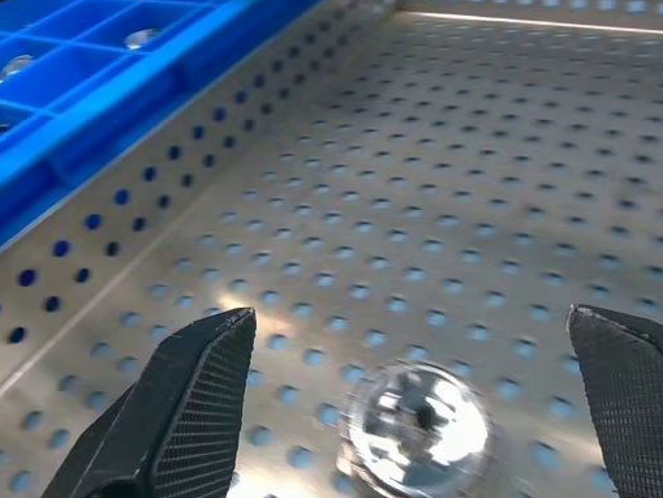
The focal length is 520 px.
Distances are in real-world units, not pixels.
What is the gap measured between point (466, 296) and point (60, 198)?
16.3 centimetres

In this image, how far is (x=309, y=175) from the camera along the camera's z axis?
26.4 centimetres

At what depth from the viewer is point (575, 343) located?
9.9 centimetres

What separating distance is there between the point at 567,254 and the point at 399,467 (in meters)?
0.113

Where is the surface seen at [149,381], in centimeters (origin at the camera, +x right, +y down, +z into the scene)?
(-2.5, 1.8, 7.2)

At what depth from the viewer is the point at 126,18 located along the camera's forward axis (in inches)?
13.47

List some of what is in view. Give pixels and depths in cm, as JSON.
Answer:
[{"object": "steel tray", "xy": [491, 188], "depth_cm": 23.2}, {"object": "shiny ringed metal roller", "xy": [417, 437], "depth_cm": 14.0}]

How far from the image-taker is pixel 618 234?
202 mm

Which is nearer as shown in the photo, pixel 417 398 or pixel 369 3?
pixel 417 398

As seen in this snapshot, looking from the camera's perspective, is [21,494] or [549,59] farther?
[549,59]

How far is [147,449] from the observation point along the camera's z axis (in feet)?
0.200

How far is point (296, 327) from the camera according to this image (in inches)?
7.72

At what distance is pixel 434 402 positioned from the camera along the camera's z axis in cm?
14.6

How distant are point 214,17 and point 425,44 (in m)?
0.147

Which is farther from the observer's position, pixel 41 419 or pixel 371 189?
pixel 371 189

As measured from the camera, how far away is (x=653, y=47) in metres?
0.294

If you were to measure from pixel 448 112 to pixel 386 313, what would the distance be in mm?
141

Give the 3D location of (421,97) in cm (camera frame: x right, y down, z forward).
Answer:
(5.3, -8.8, 29.9)
